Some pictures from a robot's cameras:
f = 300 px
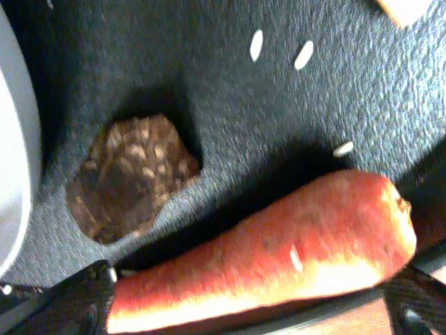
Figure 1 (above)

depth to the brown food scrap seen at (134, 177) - 3 in
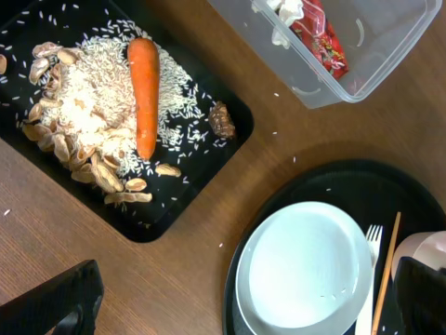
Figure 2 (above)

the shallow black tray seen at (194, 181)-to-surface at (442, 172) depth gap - 3 in
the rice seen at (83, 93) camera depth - 13 in
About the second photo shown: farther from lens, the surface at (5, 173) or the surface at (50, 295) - the surface at (5, 173)
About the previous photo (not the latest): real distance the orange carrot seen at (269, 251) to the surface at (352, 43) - 2 in
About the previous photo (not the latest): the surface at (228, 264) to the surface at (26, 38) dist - 3 in
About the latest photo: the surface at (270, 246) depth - 15 in
